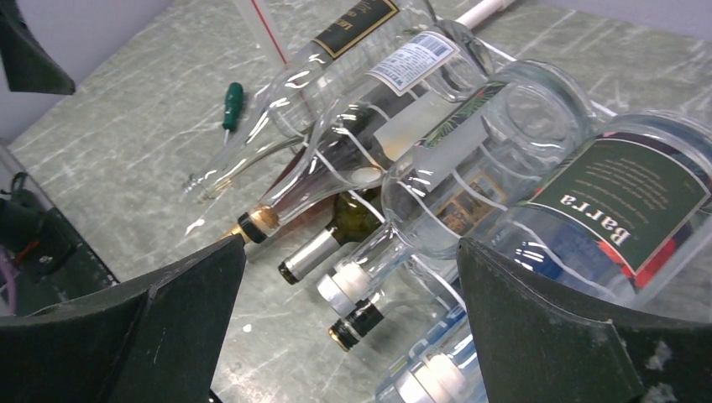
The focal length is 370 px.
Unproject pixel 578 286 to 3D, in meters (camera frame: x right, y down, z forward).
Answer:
(0.119, 0.048, 0.199)

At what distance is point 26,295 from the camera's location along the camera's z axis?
0.522m

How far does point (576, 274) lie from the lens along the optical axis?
19.9 cm

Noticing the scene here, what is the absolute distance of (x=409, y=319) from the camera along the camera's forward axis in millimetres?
394

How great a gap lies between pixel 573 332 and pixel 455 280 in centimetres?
23.0

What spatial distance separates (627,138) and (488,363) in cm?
18.8

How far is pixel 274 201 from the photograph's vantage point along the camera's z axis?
309mm

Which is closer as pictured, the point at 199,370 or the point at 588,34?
the point at 199,370

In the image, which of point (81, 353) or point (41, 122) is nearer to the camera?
point (81, 353)

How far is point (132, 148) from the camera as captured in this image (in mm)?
622

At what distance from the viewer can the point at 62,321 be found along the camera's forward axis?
6.3cm

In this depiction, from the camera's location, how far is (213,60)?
0.683 m

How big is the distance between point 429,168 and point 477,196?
0.040 m

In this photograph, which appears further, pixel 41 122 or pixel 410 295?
pixel 41 122

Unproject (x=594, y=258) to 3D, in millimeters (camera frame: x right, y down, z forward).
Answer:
(123, 31, 193)

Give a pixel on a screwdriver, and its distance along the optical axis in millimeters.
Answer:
(232, 94), 589 millimeters

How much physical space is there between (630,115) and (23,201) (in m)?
0.822

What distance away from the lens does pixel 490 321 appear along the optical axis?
0.356ft
